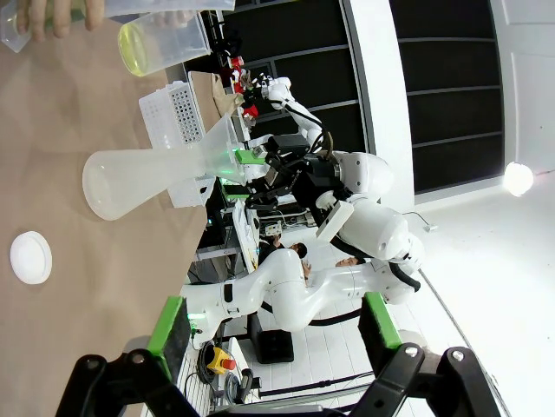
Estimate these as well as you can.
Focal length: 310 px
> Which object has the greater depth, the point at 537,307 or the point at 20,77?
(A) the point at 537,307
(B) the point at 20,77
A
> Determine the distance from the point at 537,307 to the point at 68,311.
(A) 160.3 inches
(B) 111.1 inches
A
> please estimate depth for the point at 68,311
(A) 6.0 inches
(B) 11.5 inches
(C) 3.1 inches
B
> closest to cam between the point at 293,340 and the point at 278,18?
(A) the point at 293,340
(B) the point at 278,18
A
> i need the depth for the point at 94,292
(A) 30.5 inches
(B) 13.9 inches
B
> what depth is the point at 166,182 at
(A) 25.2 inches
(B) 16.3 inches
B
